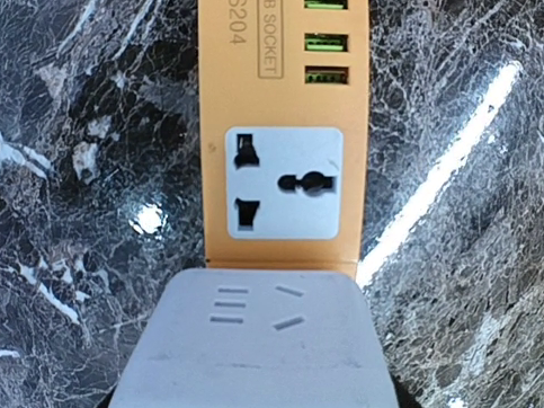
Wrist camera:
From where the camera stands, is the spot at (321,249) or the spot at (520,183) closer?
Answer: The spot at (321,249) and the spot at (520,183) differ in depth, and the closer of them is the spot at (321,249).
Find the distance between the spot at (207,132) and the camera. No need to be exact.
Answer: The spot at (207,132) has a depth from the camera of 0.11 m.
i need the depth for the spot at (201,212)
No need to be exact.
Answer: The depth at the spot at (201,212) is 0.15 m.
